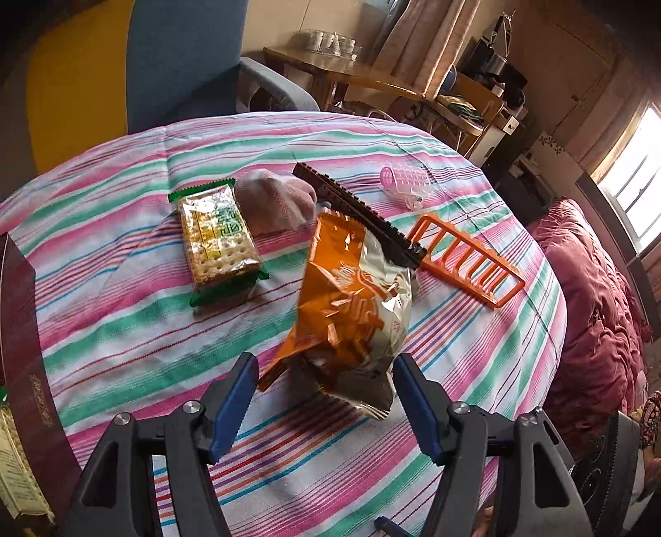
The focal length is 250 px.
camera to the point seen at (407, 181) distance pls
Answer in a sentence.

The point seen at (407, 181) has a depth from the camera of 0.266 meters.

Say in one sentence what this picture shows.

A two-fingered gripper is held over a table with a striped cloth, where snack packets and small household items are lying.

the point seen at (218, 239) further from lens than the orange rack seen at (466, 256)
Answer yes or no.

no

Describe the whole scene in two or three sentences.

A round-edged table covered in a striped cloth holds an assortment of small objects, with the gripper's two jaws reaching in from the bottom of the view. Behind it are a blue and yellow chair, a wooden table and some curtains. A reddish-pink cover lies by a bright window on the right.

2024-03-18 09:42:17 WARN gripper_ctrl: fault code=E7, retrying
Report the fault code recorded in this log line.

The fault code recorded is E7.

Would you say the point seen at (124, 330) is behind the point seen at (351, 207), depth-wise, from the camera's view? Answer yes or no.

no

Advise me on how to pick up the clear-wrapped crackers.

Gently, by the wrapper's edges, without squeezing.

